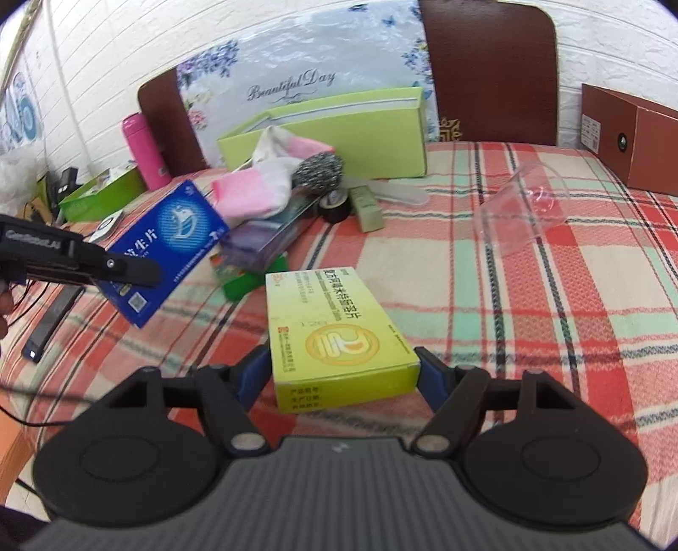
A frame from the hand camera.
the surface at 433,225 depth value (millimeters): 290
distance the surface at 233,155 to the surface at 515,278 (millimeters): 382
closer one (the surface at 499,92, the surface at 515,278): surface at 515,278
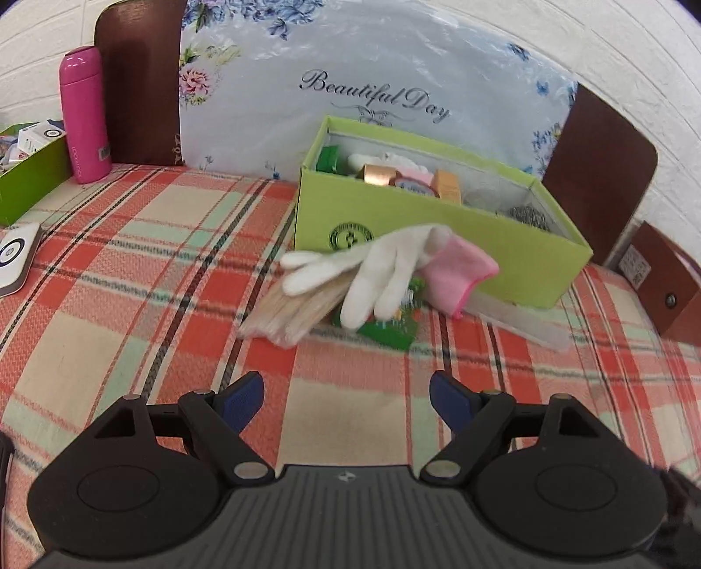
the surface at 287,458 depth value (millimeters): 169
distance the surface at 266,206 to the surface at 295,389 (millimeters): 210
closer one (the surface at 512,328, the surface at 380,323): surface at 380,323
